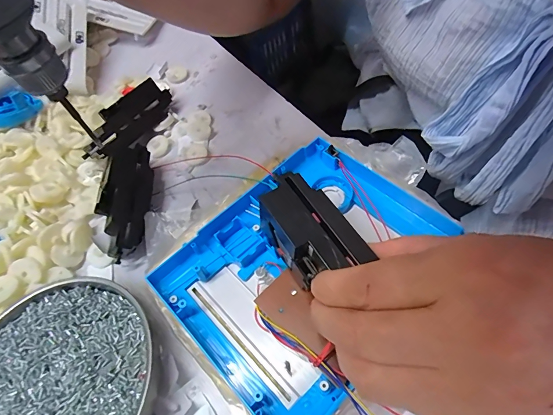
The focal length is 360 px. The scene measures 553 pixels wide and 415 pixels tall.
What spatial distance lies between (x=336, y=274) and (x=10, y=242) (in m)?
0.260

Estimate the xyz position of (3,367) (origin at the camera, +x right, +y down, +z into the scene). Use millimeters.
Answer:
(-183, 107, 238)

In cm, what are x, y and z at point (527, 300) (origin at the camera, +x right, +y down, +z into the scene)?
(8.5, 3.2, 12.1)

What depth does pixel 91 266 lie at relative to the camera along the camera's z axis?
11.26 inches

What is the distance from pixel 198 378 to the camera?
23.3 centimetres

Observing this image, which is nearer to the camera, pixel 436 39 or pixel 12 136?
pixel 436 39

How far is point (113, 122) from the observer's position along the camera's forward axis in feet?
1.054

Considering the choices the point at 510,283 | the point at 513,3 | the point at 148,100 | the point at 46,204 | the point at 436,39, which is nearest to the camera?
the point at 510,283

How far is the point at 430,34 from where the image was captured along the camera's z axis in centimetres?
22.4

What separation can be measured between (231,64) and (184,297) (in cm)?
28.4

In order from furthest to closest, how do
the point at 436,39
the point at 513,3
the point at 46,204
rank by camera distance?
the point at 46,204 → the point at 436,39 → the point at 513,3

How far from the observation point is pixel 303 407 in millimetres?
188

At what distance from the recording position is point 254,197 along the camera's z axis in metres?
0.256

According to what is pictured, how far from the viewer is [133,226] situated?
28.0 centimetres

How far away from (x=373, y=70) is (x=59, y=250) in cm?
37.0

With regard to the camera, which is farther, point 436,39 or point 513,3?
point 436,39

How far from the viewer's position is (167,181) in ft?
1.064

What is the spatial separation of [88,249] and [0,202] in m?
0.084

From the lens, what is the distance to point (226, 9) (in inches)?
11.43

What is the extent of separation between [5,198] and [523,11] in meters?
0.386

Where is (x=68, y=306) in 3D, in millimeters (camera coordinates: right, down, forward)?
(-145, 69, 248)

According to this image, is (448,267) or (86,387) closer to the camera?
(448,267)

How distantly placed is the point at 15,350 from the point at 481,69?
34.9 cm
